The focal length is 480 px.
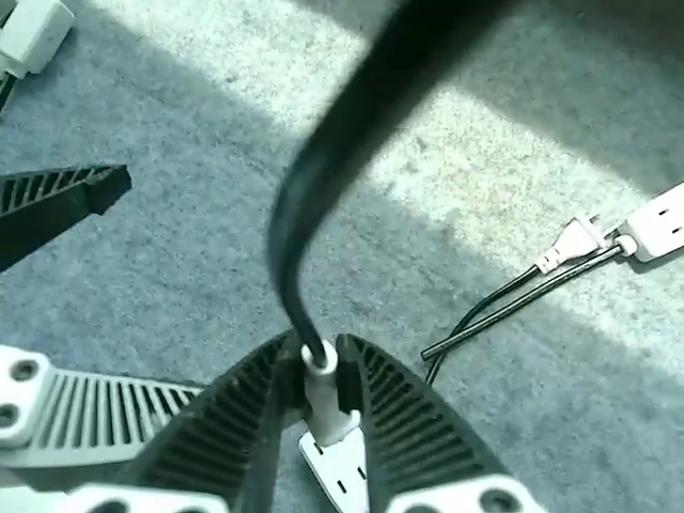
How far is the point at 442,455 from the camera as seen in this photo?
85mm

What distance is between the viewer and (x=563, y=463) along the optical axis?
0.830 feet

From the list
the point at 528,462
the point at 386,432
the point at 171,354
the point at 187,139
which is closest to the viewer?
the point at 386,432

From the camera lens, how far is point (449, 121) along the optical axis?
30.3 centimetres

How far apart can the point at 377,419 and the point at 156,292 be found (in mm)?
224

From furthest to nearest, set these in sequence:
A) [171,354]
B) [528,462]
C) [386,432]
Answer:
[171,354]
[528,462]
[386,432]

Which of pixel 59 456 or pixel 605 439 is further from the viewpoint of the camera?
pixel 605 439

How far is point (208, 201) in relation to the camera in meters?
0.297

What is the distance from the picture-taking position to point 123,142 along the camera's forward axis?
309mm

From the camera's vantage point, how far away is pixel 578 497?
0.249 m

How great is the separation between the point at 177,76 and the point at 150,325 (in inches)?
6.44

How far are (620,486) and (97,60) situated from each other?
0.406 meters

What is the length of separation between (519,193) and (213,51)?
220 mm

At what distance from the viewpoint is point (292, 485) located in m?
0.257

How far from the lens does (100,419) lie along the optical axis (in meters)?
0.118

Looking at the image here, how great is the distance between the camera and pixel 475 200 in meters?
0.290

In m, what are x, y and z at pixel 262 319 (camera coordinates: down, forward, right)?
(0.036, 0.278, -0.053)

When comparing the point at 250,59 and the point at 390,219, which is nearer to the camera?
the point at 390,219

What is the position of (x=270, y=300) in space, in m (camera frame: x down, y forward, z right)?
(0.025, 0.281, -0.048)

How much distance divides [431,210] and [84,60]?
0.831ft

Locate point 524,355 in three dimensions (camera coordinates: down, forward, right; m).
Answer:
(0.054, 0.267, 0.094)

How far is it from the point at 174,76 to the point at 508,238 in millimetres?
238

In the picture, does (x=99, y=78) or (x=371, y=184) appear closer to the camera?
(x=371, y=184)
